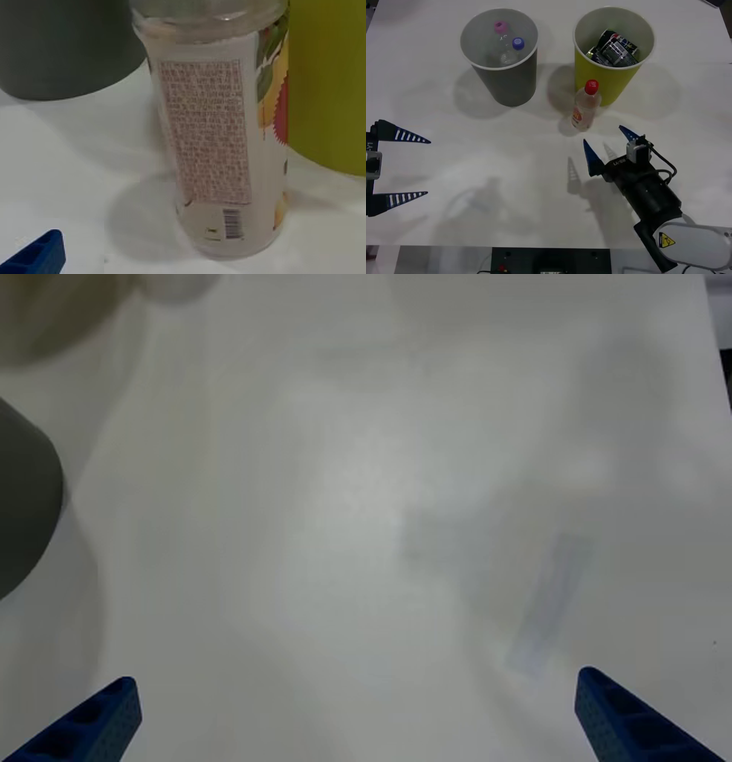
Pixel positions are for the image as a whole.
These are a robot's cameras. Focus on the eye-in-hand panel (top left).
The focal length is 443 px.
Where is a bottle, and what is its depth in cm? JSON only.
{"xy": [215, 54], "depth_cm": 16.6}
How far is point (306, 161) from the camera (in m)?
0.31
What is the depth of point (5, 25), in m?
0.34
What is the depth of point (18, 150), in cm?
34.1
